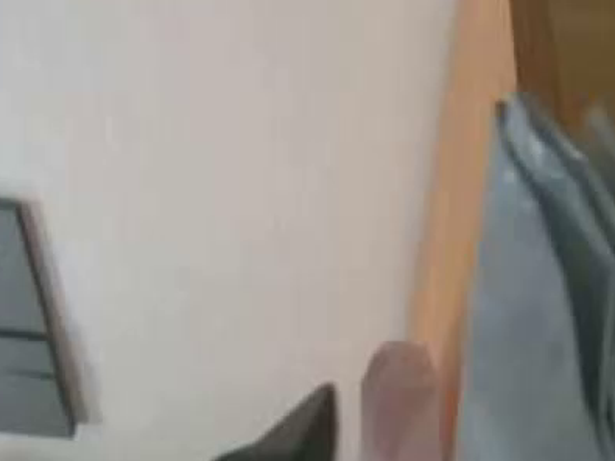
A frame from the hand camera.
Estimate the camera's range to pixel x=64, y=176. Report lengths in cm.

around 46.1 centimetres

Depth estimate for pixel x=126, y=162, please. Report lengths in cm.

around 45.0 centimetres

how far pixel x=281, y=281 from pixel x=126, y=249
Report lengths in cm.

around 9.3 centimetres

How far into the scene is pixel x=281, y=281, counting from the camera, in cm?

around 48.5 centimetres

